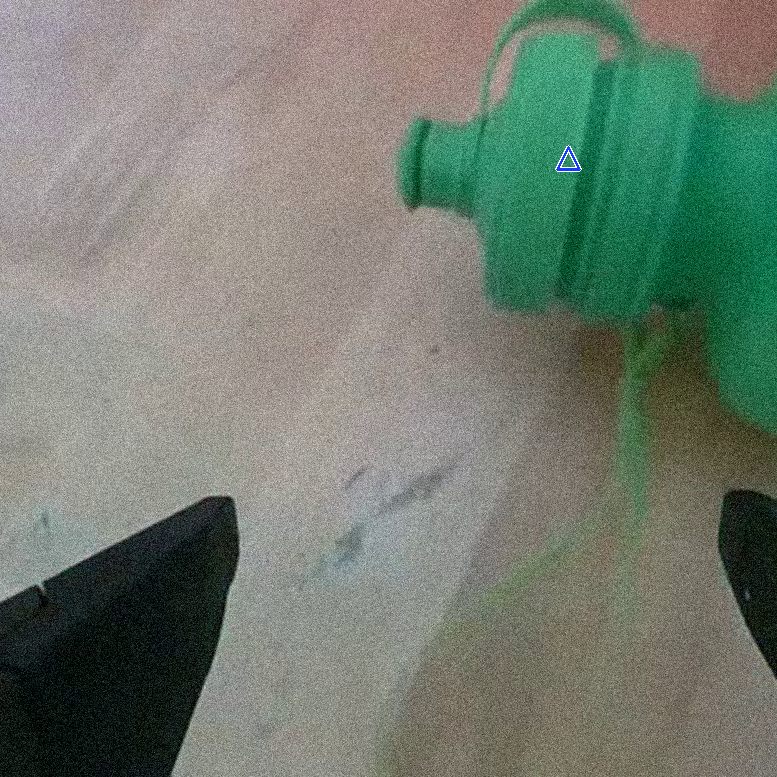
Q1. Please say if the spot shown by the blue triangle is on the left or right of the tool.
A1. right

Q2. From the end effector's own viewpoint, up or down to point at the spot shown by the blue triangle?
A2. up

